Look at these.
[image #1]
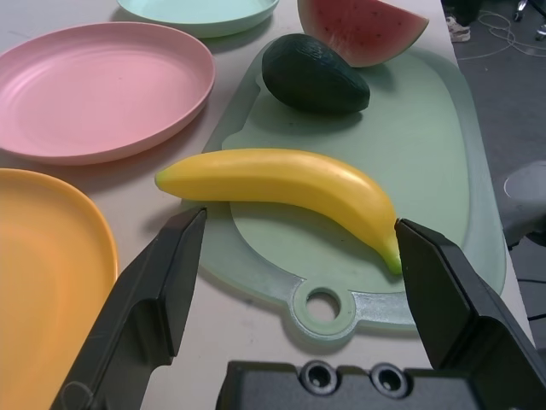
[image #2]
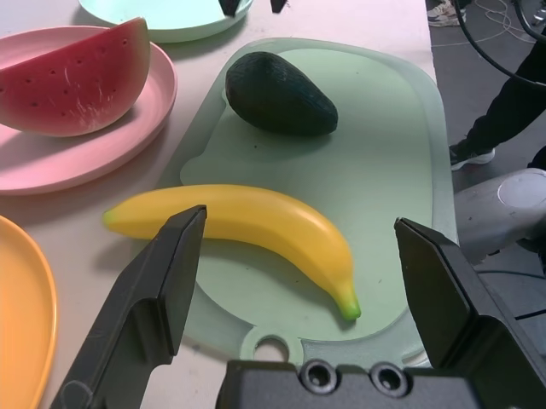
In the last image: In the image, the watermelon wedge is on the left.
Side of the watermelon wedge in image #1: right.
